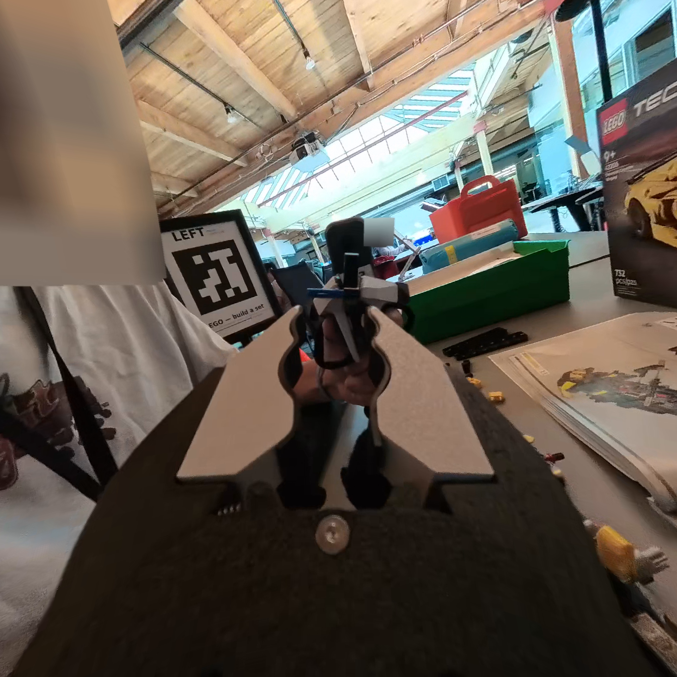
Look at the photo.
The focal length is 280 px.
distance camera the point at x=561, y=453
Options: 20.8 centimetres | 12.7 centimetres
20.8 centimetres
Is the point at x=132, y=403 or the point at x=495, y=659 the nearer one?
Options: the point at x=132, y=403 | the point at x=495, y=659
the point at x=495, y=659
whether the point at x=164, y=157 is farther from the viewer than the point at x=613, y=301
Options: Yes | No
Yes
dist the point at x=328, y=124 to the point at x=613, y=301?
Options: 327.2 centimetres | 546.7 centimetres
546.7 centimetres
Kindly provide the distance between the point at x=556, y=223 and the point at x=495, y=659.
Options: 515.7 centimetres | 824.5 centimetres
515.7 centimetres
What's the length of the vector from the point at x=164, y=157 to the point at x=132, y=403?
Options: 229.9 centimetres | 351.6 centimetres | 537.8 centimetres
537.8 centimetres
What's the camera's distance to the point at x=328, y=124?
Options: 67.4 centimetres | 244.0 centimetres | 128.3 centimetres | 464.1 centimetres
464.1 centimetres
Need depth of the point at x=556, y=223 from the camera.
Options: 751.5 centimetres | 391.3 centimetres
391.3 centimetres
